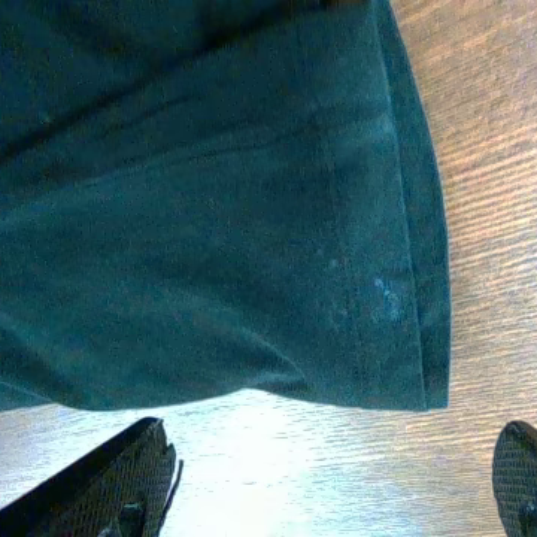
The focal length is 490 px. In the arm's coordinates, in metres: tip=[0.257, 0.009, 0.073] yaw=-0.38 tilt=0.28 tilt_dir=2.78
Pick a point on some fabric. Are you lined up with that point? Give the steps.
Fabric: at (151, 215)
Where the gripper would land: (396, 277)
Offset right in the picture ≈ -0.093 m
Offset up in the picture ≈ 0.014 m
Picture right, in the arm's axes = (cos(yaw), sin(yaw)) = (cos(-0.38), sin(-0.38)) = (0.929, -0.371)
Picture up, in the arm's axes = (-sin(yaw), cos(yaw)) = (0.371, 0.929)
Move = offset right * picture right + offset up * picture up = -0.093 * (0.929, -0.371) + 0.014 * (0.371, 0.929) = (-0.081, 0.048) m
Goal = tip + move = (0.257, 0.009) + (-0.081, 0.048) = (0.176, 0.057) m
Length of the move = sqrt((-0.081)^2 + 0.048^2) = 0.094 m
Lined up (within 0.02 m)? 0.094 >= 0.02, so no
